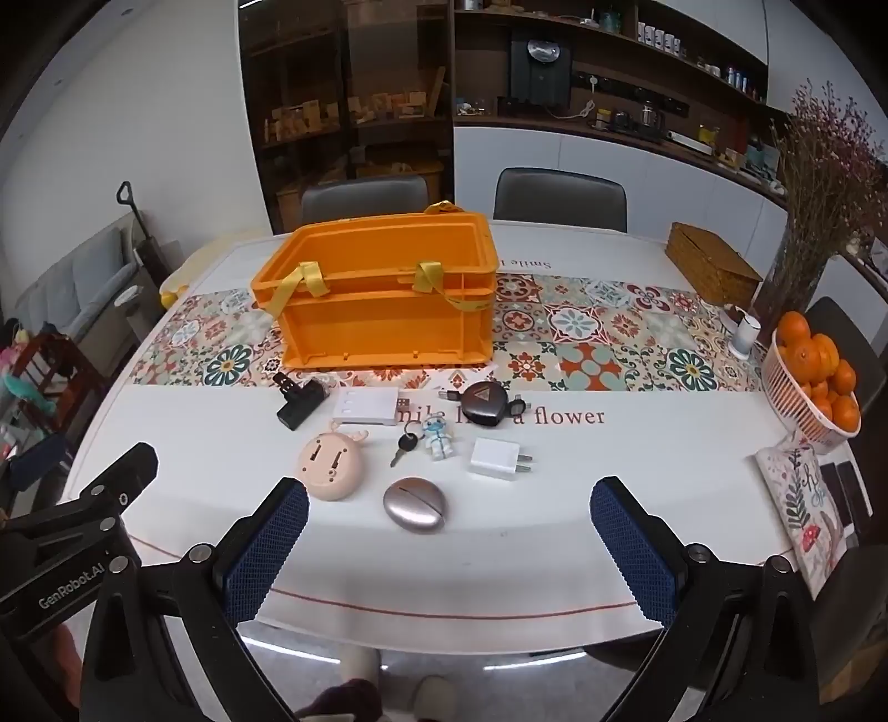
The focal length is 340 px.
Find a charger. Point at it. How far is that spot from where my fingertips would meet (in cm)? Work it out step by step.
Where the fingertips would meet: pixel (452, 477), depth: about 12.9 cm
Charger: pixel (500, 460), depth: about 33.1 cm
Ahead = object depth - fingertip depth = 33.1 - 12.9 = 20.2 cm
Right of the fingertips: about 5.0 cm
Down from the fingertips: about 4.0 cm
Straight-line distance = sqrt(ahead^2 + right^2 + down^2) = sqrt(20.2^2 + 5.0^2 + 4.0^2) = 21.2 cm
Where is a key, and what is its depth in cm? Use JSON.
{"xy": [408, 440], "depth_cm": 37.0}
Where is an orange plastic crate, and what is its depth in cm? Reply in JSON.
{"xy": [371, 319], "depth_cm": 40.3}
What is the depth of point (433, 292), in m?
0.362
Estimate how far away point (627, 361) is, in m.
0.454
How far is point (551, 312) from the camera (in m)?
0.535
